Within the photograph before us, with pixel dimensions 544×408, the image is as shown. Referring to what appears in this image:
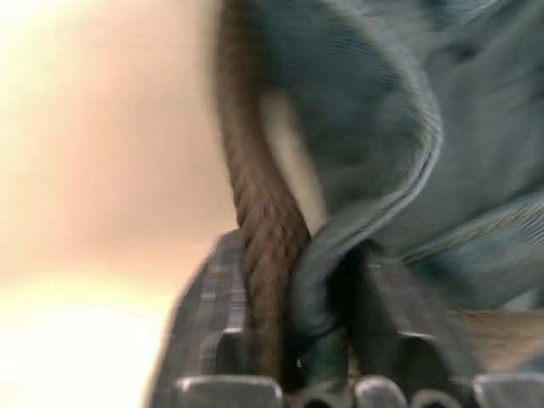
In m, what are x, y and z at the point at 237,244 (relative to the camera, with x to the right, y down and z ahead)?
(-0.008, 0.009, 0.074)

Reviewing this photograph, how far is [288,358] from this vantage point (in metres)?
0.07

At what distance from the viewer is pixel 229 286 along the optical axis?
65 mm

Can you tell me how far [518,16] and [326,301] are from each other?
146 mm

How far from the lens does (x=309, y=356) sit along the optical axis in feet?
0.23

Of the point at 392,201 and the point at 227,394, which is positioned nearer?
the point at 227,394

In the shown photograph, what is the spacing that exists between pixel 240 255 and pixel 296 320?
18mm

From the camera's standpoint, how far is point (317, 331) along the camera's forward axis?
2.75 inches

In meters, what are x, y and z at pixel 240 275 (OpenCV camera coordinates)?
(-0.006, 0.015, 0.068)

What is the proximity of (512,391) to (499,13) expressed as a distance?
5.56 inches

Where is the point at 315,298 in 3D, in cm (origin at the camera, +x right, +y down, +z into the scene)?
(0.9, 2.0, 7.0)

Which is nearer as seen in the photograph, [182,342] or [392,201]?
[182,342]

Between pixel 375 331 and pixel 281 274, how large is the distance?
21mm

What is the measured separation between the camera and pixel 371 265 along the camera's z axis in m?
0.07

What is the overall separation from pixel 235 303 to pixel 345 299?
2.6 centimetres

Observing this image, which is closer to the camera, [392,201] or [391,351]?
[391,351]

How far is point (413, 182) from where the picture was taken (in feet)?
0.28

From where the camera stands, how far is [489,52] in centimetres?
12.5

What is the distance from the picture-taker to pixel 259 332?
0.06 metres

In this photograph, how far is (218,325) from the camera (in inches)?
2.28
